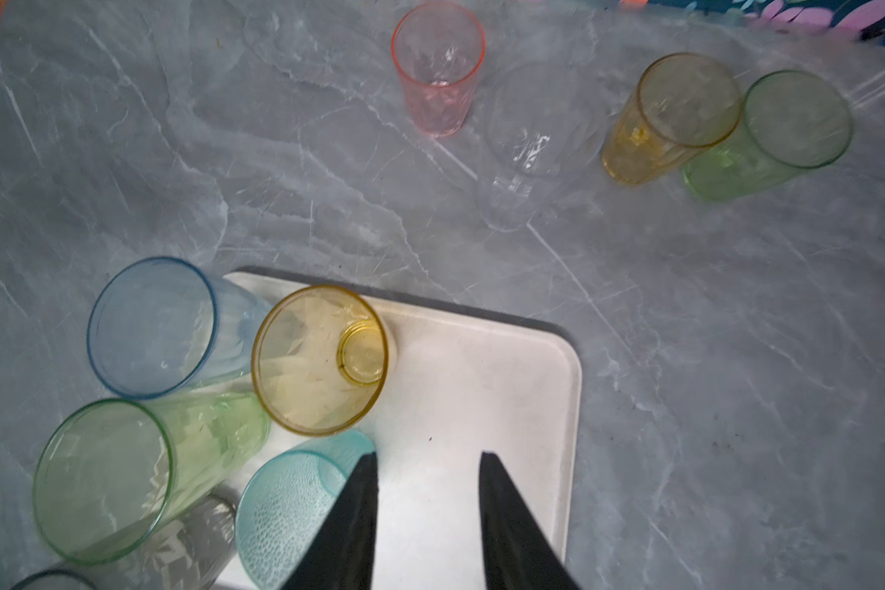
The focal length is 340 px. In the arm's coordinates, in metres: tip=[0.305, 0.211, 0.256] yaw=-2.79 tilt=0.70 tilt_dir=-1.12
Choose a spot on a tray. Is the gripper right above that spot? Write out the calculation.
Tray: pixel (481, 387)
Spot straight below the gripper: (440, 391)
Error right in the picture ≈ 0.040 m
Error up in the picture ≈ 0.004 m
Picture right, in the arm's axes = (cos(yaw), sin(yaw)) = (cos(-2.79), sin(-2.79)) = (-0.939, -0.344)
Picture up, in the arm's axes = (-sin(yaw), cos(yaw)) = (0.344, -0.939)
Move = error right × picture right + error up × picture up = 0.040 × (-0.939, -0.344) + 0.004 × (0.344, -0.939) = (-0.036, -0.018) m
Goal = tip + move = (0.305, 0.211) + (-0.036, -0.018) = (0.269, 0.193) m
Distance to move = √((-0.036)² + (-0.018)²) = 0.040 m
Lined up (within 0.02 m)? 0.040 ≥ 0.02, so no
